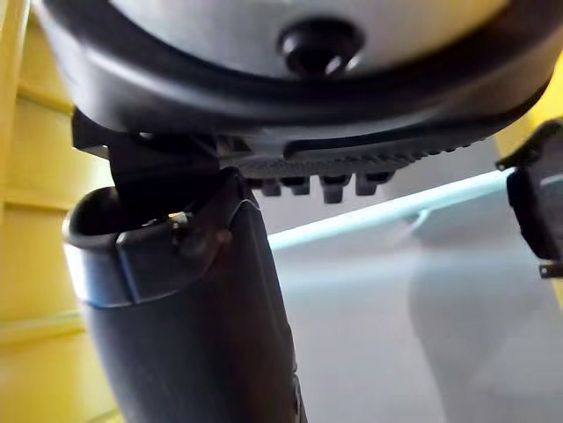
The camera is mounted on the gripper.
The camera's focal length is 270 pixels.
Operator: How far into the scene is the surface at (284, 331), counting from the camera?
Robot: 2.9in
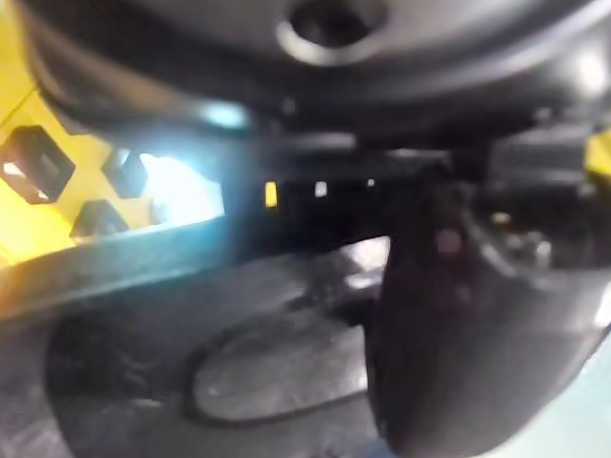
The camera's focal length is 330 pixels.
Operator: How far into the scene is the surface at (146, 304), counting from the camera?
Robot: 3.0in
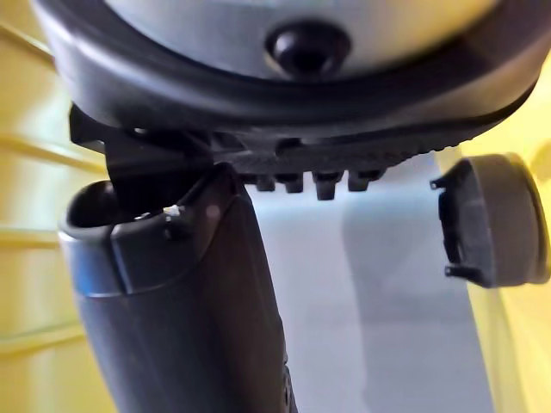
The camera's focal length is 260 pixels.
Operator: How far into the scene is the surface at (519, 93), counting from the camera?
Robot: 2.4in
